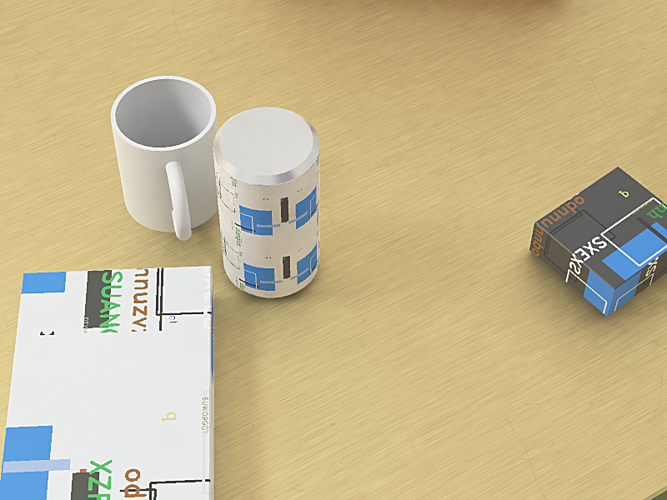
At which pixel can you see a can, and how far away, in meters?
(268, 200), 0.838 meters

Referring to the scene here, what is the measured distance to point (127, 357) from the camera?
33.42 inches

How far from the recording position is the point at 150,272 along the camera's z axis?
891 mm

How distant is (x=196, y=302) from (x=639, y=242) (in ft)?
0.975

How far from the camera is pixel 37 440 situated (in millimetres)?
812

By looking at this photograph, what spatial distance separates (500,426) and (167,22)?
442 mm

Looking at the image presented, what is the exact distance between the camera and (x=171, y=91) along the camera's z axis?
94.2cm

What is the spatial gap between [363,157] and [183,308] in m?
0.204

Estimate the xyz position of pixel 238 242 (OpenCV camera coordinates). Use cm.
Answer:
(-6.1, -0.5, 88.0)

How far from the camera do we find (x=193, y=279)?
88.8 centimetres

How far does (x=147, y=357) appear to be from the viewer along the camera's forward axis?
0.849 metres

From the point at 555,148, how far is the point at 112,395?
1.257 ft

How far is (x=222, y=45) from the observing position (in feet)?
3.529

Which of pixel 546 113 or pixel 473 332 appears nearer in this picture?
pixel 473 332

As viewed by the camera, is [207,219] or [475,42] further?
[475,42]

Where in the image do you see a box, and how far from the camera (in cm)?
[606, 240], 91.4 cm

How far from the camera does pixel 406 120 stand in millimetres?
1026

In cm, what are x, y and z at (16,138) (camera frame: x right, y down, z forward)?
(-23.4, -8.2, 101.1)

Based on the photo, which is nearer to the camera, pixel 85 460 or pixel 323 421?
pixel 85 460
